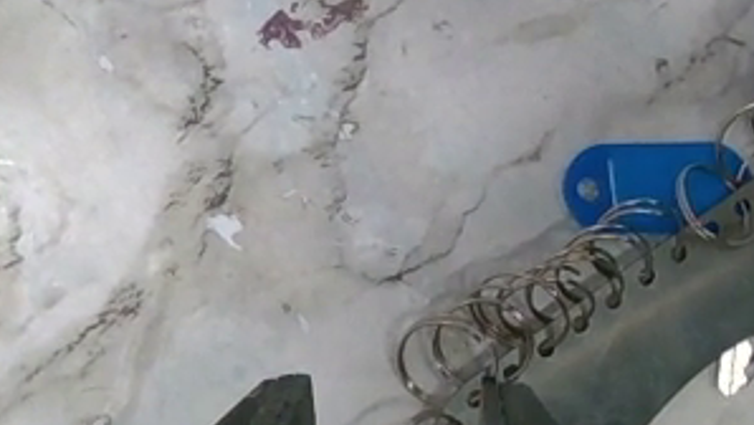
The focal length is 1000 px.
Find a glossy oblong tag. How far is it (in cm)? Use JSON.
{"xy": [611, 175], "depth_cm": 24.0}
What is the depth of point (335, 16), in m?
0.23
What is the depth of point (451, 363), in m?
0.23
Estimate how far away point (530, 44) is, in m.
0.24
